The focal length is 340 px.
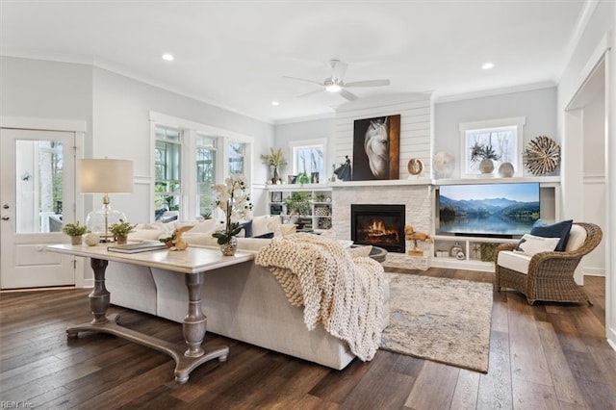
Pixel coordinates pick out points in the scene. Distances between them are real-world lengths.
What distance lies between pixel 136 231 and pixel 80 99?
2213mm

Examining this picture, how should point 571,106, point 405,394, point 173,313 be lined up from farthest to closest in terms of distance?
point 571,106
point 173,313
point 405,394

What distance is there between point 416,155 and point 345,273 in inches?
163

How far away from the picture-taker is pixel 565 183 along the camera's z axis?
4.48 metres

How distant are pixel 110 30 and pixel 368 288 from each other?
3.72 m

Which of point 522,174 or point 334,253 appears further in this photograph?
point 522,174

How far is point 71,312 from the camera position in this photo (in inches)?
135

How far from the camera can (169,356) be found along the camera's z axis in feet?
8.00

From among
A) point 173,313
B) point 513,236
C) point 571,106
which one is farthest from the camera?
point 513,236

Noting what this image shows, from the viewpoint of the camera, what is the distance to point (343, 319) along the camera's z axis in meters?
2.15

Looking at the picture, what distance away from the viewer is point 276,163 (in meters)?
7.53

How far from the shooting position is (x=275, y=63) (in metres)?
4.48

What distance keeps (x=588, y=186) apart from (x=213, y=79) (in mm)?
5911

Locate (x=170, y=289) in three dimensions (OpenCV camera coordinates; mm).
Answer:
(-1225, 752, 3045)

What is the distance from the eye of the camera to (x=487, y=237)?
17.5 ft

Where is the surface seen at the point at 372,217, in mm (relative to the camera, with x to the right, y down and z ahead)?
(1157, 231, 6070)

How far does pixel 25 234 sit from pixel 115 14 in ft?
9.71

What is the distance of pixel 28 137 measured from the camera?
4.27 m

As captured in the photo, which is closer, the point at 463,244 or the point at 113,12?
the point at 113,12

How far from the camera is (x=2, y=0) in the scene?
3.13 m

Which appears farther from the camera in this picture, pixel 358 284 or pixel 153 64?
pixel 153 64

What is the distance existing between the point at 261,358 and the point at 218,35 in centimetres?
329

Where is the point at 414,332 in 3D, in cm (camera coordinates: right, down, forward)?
(89, 106, 284)
